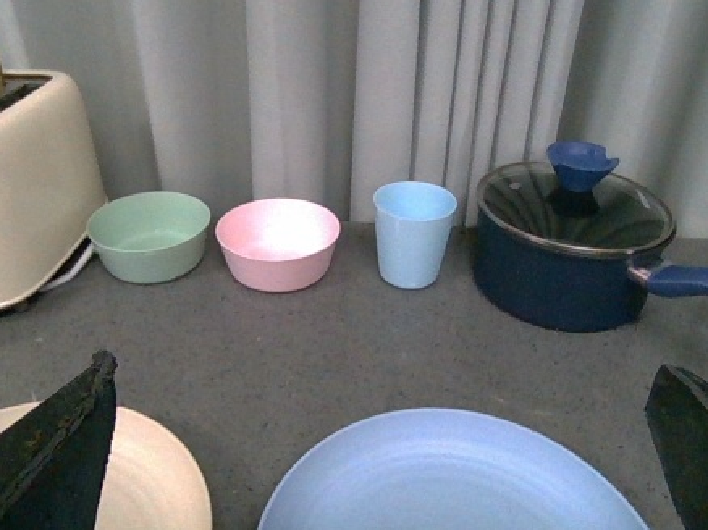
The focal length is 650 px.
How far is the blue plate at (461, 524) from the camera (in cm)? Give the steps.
Real size ≈ 21.2 cm
Edges: (264, 513), (637, 513)
Size in the image = 637 - 264 = 373 px
Depth = focal length · real size / size in the image = 650 · 21.2 / 373 = 36.9 cm
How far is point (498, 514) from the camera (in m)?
0.389
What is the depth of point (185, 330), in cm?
54.9
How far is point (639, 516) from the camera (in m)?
0.361
